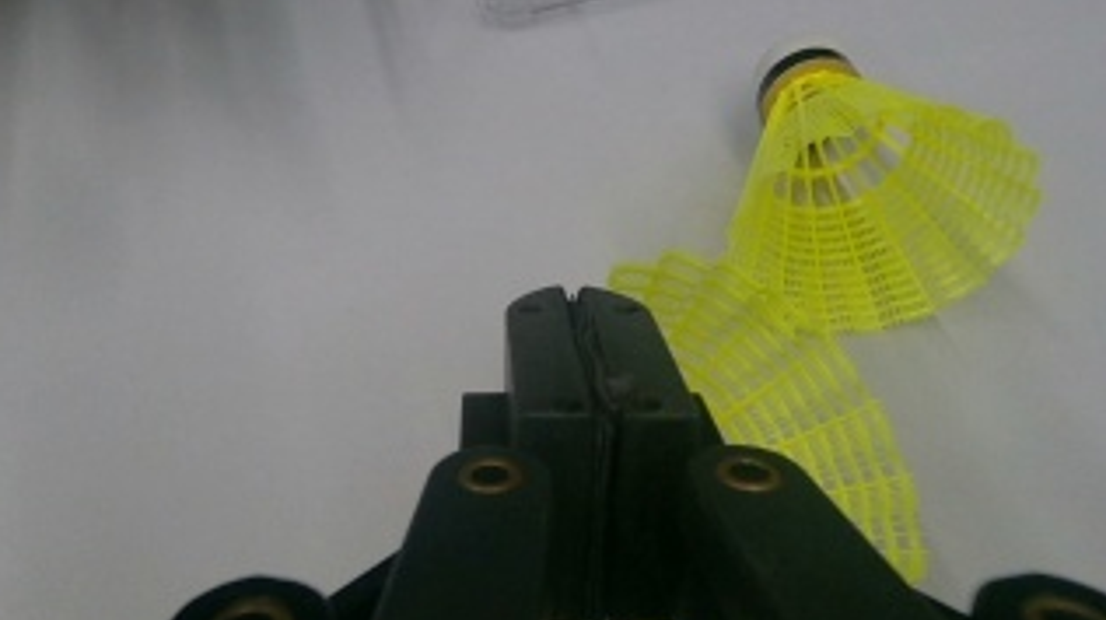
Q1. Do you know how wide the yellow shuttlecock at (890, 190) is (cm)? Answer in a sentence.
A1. It's about 6.2 centimetres across.

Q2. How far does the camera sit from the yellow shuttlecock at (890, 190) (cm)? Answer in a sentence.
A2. The yellow shuttlecock at (890, 190) sits about 19.4 centimetres away.

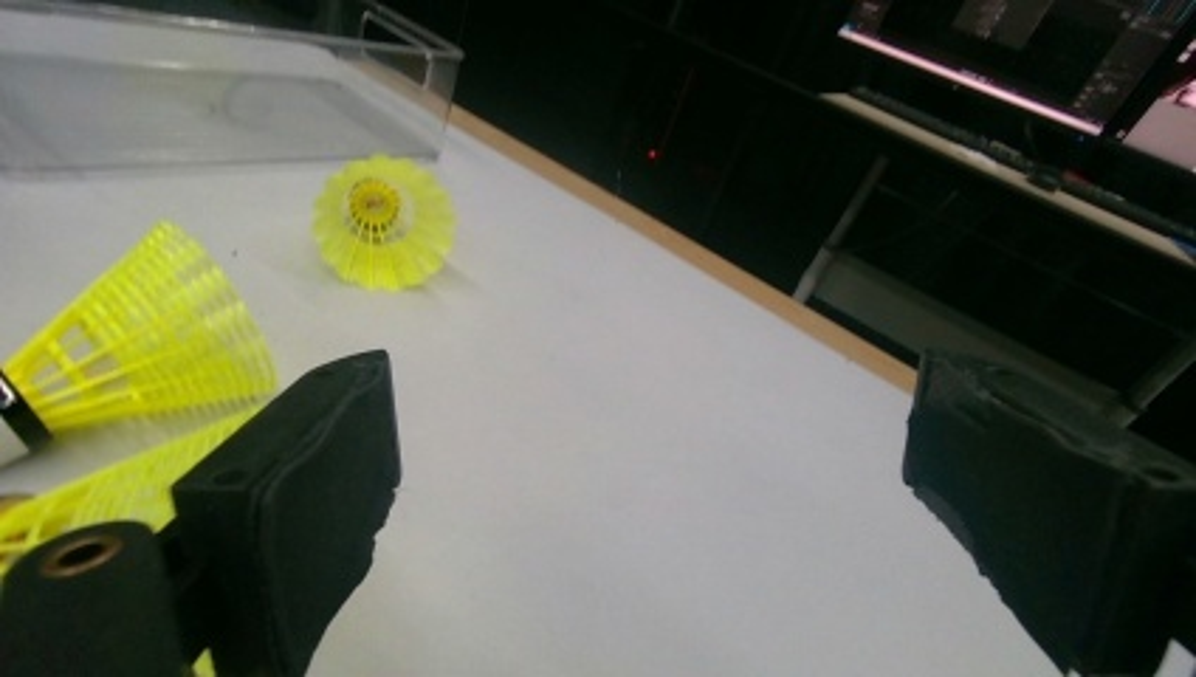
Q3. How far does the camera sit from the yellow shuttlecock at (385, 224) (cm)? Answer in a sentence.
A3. The yellow shuttlecock at (385, 224) sits about 30.1 centimetres away.

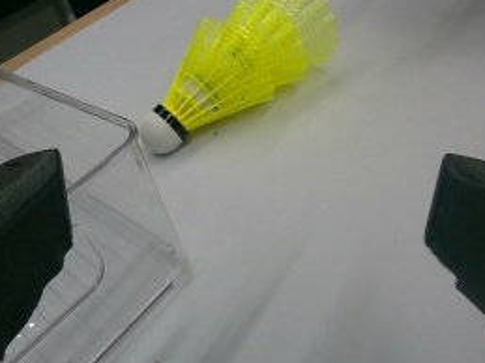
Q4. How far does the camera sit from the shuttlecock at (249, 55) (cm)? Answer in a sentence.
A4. The shuttlecock at (249, 55) sits about 24.8 centimetres away.

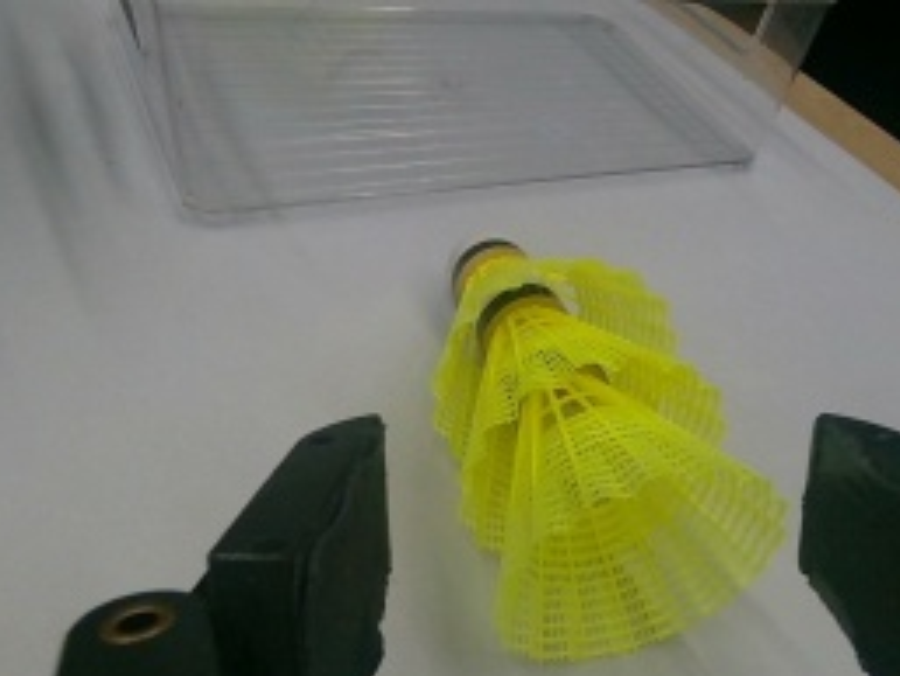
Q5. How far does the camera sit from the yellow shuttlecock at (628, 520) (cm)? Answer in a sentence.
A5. The yellow shuttlecock at (628, 520) sits about 19.5 centimetres away.

